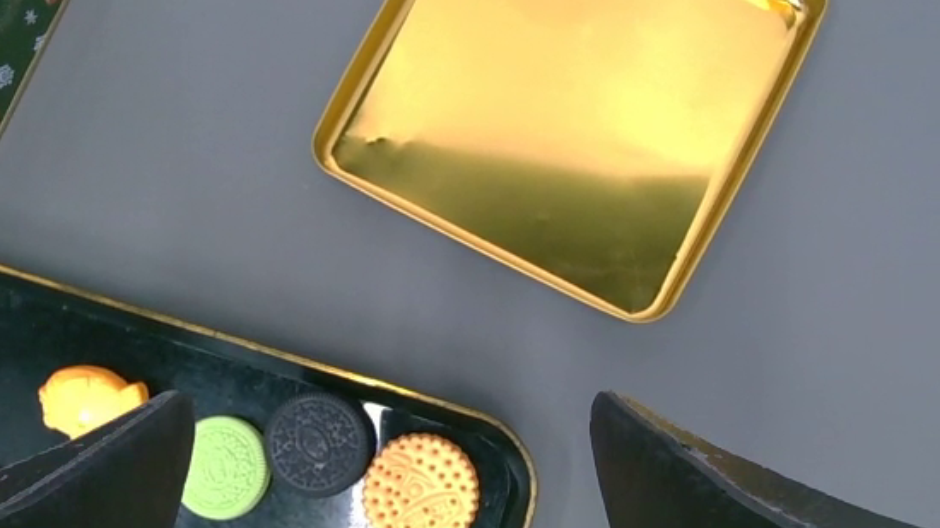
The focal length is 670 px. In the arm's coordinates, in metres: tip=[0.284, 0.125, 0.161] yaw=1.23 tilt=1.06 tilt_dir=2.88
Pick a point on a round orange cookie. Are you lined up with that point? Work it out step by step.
Round orange cookie: at (419, 482)
Where the gripper would land if lowered vertically: (438, 424)
Error right in the picture ~ -0.007 m
Error up in the picture ~ -0.024 m
Picture right, in the arm's axes = (cos(yaw), sin(yaw)) = (cos(1.23), sin(1.23)) = (0.334, 0.942)
Picture up, in the arm's axes = (-sin(yaw), cos(yaw)) = (-0.942, 0.334)
Move = error right * picture right + error up * picture up = -0.007 * (0.334, 0.942) + (-0.024) * (-0.942, 0.334) = (0.020, -0.015) m
New position = tip + move = (0.284, 0.125) + (0.020, -0.015) = (0.304, 0.110) m
Distance to move = sqrt(0.020**2 + (-0.015)**2) = 0.025 m
Lined up (within 0.02 m)? 0.025 >= 0.02, so no
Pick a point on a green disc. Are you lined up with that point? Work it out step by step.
Green disc: at (229, 472)
Where the gripper would land if lowered vertically: (438, 424)
Error right in the picture ~ -0.090 m
Error up in the picture ~ -0.021 m
Picture right, in the arm's axes = (cos(yaw), sin(yaw)) = (cos(1.23), sin(1.23)) = (0.334, 0.942)
Picture up, in the arm's axes = (-sin(yaw), cos(yaw)) = (-0.942, 0.334)
Move = error right * picture right + error up * picture up = -0.090 * (0.334, 0.942) + (-0.021) * (-0.942, 0.334) = (-0.010, -0.092) m
New position = tip + move = (0.284, 0.125) + (-0.010, -0.092) = (0.274, 0.033) m
Distance to move = sqrt((-0.010)**2 + (-0.092)**2) = 0.093 m
Lined up (within 0.02 m)? 0.093 >= 0.02, so no
